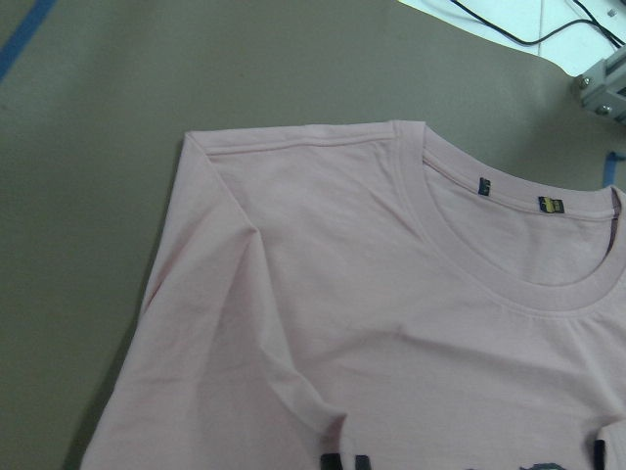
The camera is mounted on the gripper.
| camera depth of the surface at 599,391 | 27.8 cm |
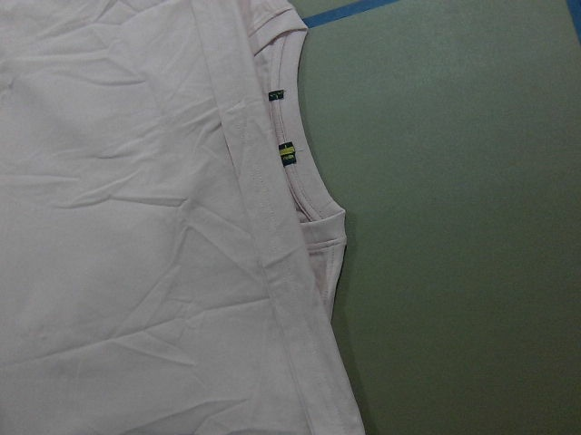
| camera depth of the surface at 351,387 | 29.2 cm |
